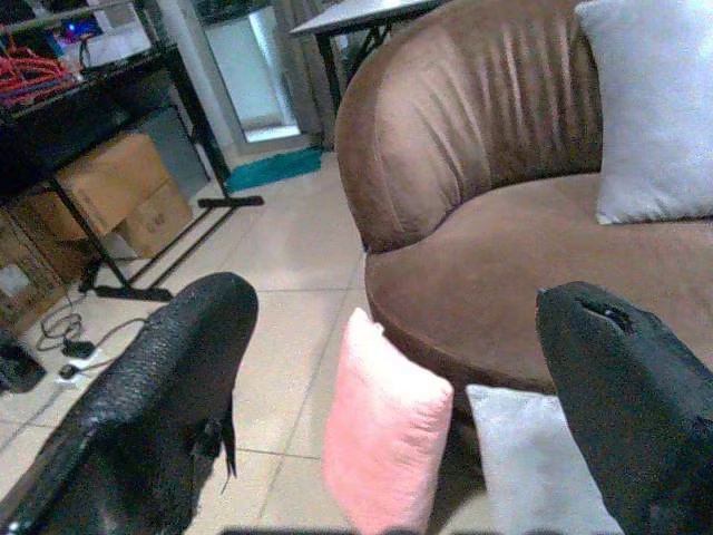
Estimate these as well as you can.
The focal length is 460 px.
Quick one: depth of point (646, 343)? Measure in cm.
Approx. 7.1 cm
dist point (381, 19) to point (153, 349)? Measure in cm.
Approx. 119.5 cm
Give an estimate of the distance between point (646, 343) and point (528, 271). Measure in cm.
Approx. 66.1 cm
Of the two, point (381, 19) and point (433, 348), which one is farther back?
Point (381, 19)
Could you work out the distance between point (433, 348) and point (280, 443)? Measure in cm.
Approx. 53.8 cm
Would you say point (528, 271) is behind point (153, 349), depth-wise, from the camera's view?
Yes
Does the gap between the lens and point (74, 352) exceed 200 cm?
No
